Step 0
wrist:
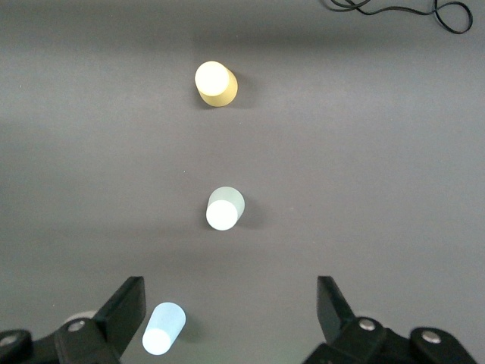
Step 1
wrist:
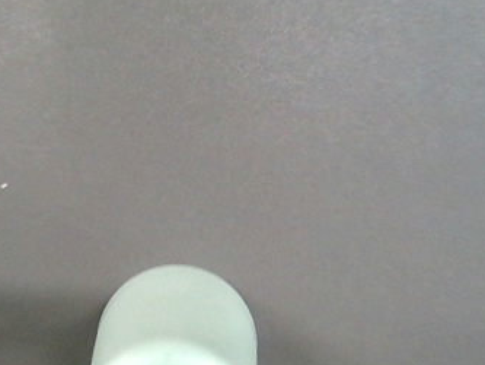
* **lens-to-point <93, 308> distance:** 256 mm
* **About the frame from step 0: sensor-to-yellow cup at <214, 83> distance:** 488 mm
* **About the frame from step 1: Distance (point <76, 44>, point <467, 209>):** 194 mm
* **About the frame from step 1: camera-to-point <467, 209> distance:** 272 mm
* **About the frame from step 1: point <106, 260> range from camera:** 256 mm
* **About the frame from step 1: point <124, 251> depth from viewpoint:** 257 mm
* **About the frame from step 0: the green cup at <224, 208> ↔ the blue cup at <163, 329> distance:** 282 mm
